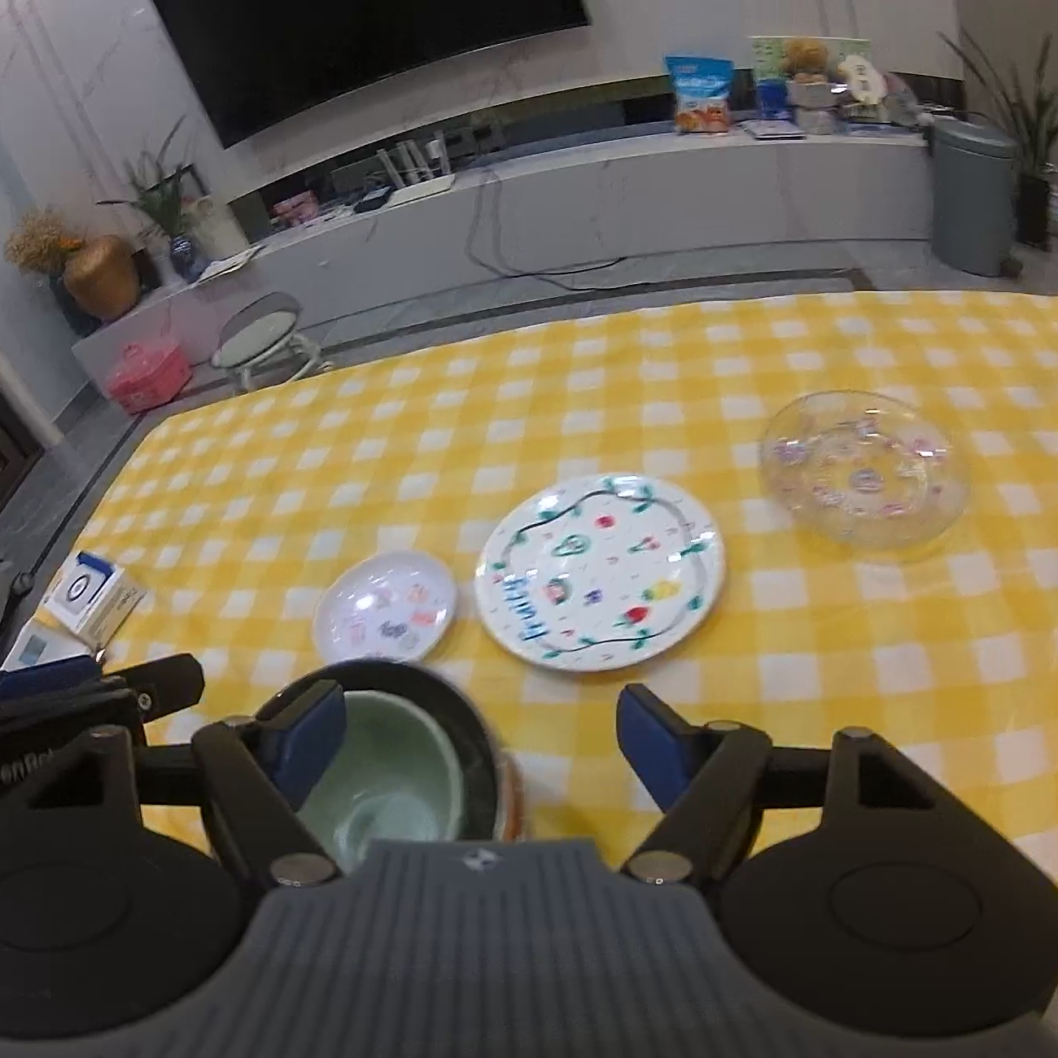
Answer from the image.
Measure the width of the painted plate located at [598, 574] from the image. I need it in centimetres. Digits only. 14.9
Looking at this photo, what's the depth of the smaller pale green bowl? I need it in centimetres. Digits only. 24.3
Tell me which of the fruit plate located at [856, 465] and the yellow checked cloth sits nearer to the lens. yellow checked cloth
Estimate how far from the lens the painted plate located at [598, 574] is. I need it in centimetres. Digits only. 35.6
